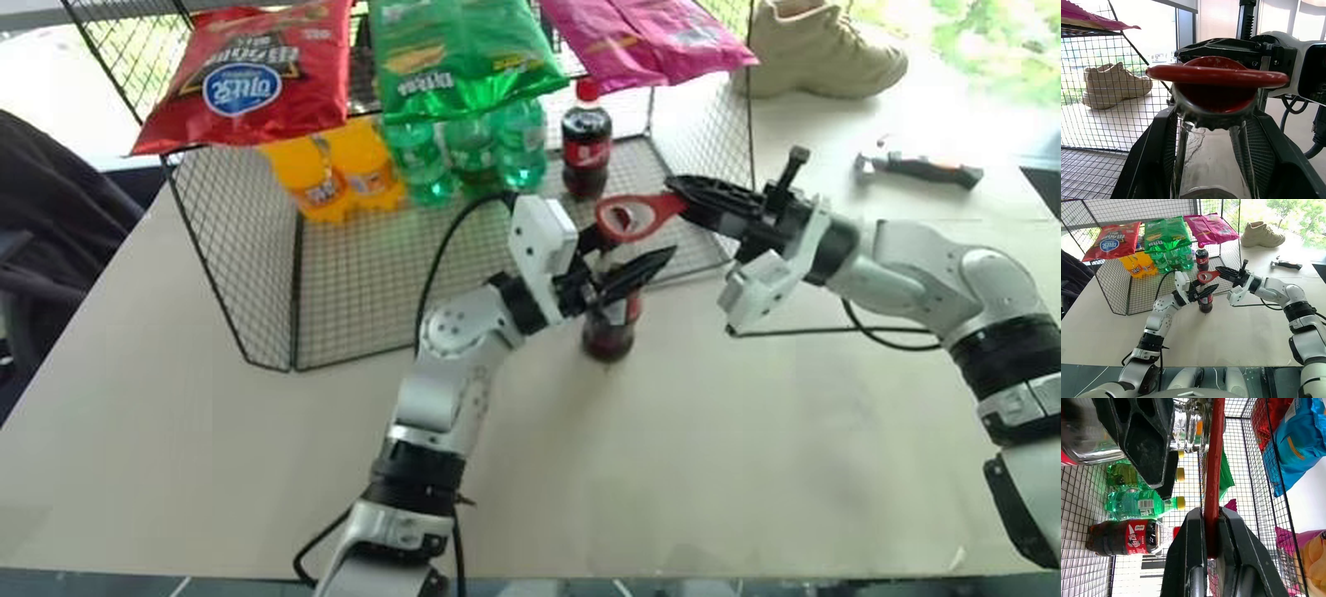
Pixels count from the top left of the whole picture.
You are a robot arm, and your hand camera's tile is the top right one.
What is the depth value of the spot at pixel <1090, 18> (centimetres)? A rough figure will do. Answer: Around 19 centimetres.
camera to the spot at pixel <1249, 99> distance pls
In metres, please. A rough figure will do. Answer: 0.06 metres from the camera.
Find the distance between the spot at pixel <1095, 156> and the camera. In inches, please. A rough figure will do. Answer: The camera is 11 inches from the spot at pixel <1095, 156>.
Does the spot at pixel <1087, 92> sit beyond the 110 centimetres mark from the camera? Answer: No
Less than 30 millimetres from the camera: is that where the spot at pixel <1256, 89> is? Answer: No
